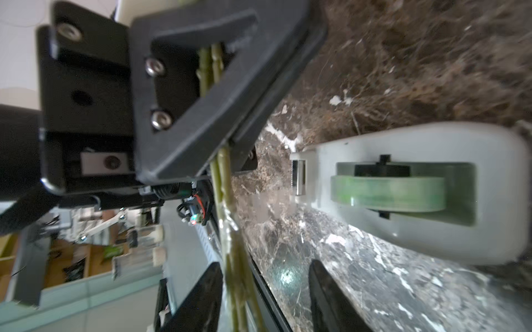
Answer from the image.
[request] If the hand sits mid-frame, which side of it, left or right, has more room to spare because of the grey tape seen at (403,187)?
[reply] left
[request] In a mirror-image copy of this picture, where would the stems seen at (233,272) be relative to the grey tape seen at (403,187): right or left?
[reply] right
